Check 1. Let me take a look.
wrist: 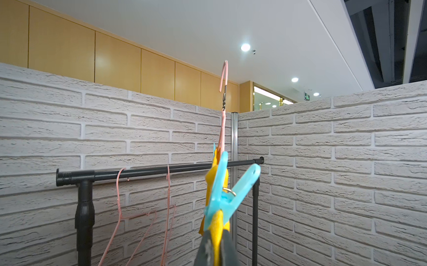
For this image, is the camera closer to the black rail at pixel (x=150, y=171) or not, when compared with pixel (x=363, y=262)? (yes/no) Yes
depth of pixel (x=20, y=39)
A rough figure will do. 160 cm
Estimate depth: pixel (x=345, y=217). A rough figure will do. 61 cm
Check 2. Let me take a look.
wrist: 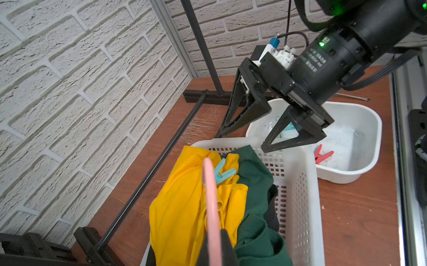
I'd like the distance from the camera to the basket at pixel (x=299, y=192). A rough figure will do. 29 cm
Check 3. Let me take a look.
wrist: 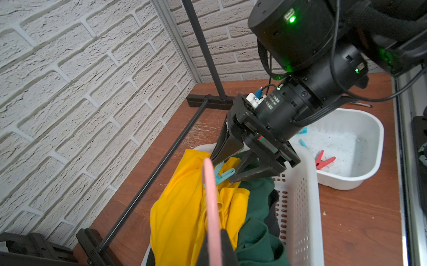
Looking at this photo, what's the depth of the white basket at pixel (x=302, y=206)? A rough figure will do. 28 cm
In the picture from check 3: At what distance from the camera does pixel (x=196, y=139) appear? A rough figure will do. 60 cm
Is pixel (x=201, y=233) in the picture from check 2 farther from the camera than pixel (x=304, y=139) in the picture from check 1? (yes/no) No
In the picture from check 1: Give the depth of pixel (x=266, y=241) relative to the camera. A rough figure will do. 84 cm
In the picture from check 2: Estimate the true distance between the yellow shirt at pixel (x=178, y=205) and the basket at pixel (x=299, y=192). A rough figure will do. 22 cm
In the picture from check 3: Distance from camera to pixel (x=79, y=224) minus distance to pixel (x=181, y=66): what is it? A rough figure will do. -27 cm
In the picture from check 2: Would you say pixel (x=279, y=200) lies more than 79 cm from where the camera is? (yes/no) No
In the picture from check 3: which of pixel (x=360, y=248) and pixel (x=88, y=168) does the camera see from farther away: Pixel (x=88, y=168)
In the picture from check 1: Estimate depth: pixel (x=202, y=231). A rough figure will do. 12 cm
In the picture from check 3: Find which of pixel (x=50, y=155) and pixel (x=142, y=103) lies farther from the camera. Pixel (x=142, y=103)
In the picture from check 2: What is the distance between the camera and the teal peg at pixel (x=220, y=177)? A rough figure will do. 30 cm
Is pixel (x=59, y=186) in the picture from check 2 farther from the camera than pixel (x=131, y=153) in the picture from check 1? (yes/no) No
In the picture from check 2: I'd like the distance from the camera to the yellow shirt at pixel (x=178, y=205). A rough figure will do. 28 cm
